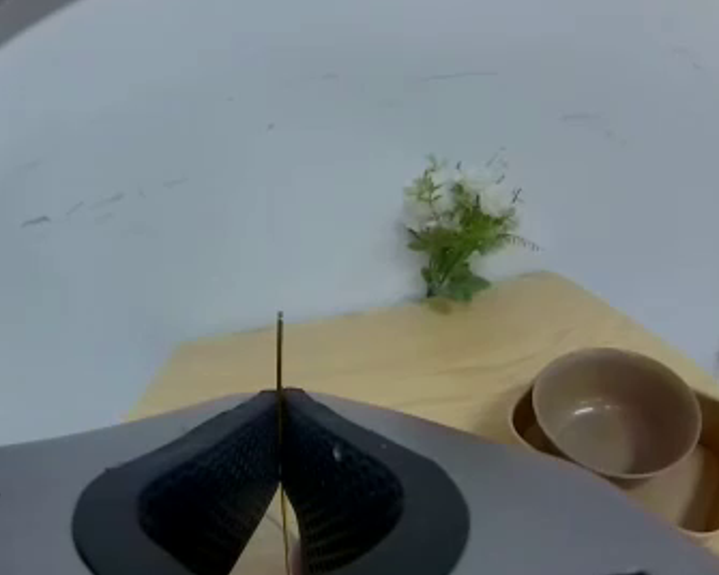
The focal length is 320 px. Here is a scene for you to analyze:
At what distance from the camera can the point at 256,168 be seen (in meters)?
0.404

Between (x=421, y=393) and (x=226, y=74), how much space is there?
1.515 feet

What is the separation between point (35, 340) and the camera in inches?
18.11

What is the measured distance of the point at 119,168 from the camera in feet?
1.216

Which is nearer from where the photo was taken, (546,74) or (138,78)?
(138,78)

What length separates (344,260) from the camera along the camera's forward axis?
471 millimetres

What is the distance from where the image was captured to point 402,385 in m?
0.370

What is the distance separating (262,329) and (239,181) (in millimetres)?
231

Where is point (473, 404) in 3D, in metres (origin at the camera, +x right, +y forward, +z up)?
(0.116, 0.331, -0.117)

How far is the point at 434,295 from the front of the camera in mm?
506

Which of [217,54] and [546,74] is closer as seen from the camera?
[217,54]

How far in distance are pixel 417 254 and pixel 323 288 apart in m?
0.146

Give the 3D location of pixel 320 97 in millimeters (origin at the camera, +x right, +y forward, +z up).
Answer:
(-41, 380, 248)

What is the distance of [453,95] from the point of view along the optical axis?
1.320ft

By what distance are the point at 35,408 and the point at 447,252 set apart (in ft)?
3.135

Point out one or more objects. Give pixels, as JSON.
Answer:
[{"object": "spoon", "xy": [280, 348]}]

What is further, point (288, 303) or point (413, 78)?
point (288, 303)

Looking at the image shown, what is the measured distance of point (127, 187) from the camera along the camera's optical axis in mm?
384
